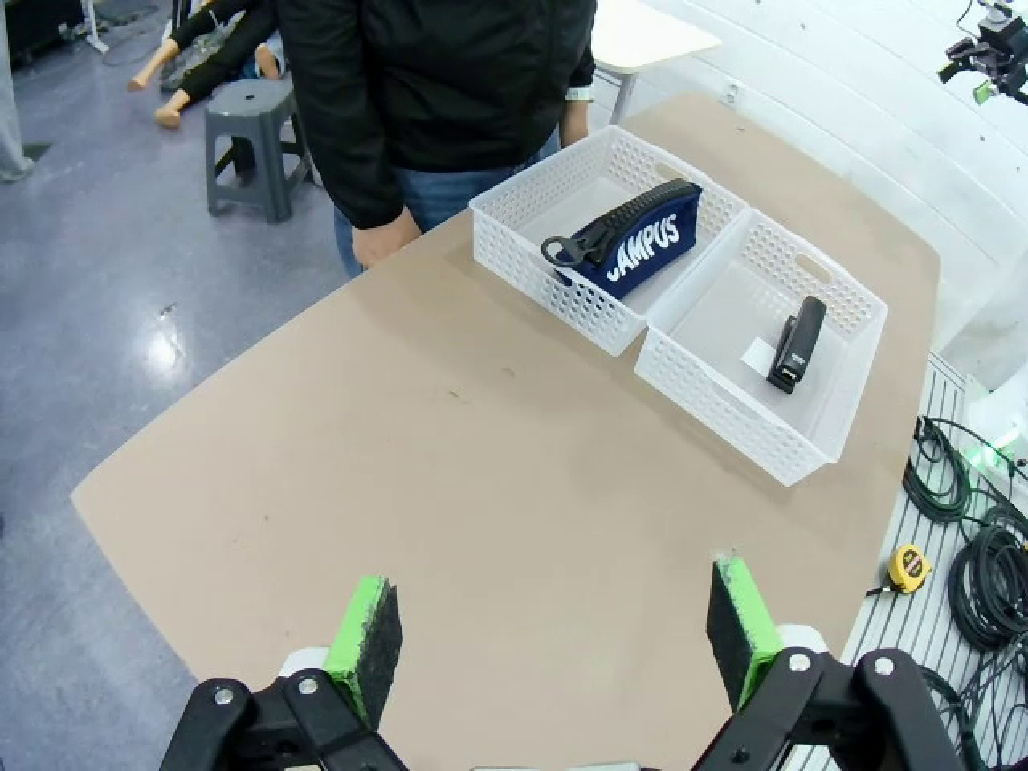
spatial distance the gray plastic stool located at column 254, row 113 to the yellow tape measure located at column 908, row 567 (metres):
1.966
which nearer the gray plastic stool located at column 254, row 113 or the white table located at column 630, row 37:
white table
